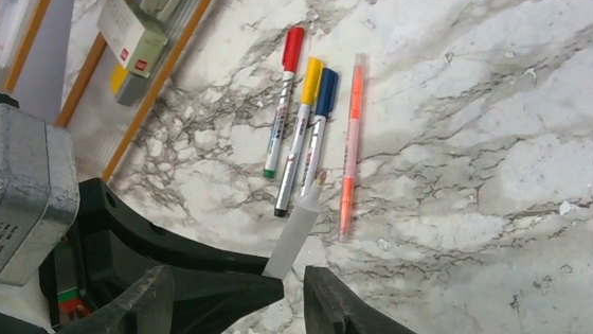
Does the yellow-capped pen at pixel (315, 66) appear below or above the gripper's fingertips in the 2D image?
Above
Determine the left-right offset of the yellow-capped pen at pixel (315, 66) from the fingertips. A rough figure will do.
Right 0.06 m
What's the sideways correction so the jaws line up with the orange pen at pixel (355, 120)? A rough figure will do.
Right 0.09 m
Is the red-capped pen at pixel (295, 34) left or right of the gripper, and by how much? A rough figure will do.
Right 0.04 m
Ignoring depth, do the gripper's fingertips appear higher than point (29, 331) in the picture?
Yes
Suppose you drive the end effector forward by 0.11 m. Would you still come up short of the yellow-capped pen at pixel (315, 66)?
Yes
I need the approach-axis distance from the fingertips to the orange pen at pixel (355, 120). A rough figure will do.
Around 0.22 m
